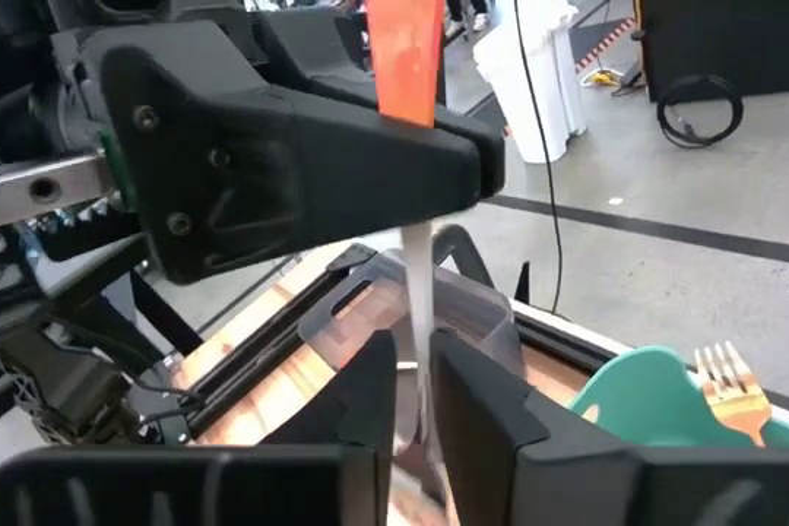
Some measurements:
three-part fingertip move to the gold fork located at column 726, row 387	right: 19.5 cm, down: 10.6 cm, forward: 13.4 cm
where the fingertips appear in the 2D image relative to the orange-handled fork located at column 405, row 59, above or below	below
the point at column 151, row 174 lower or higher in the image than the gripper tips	higher
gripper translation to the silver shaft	right: 0.0 cm, up: 1.5 cm, forward: 0.1 cm
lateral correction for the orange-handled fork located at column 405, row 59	left: 0.4 cm
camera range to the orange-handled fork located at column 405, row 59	8.9 cm
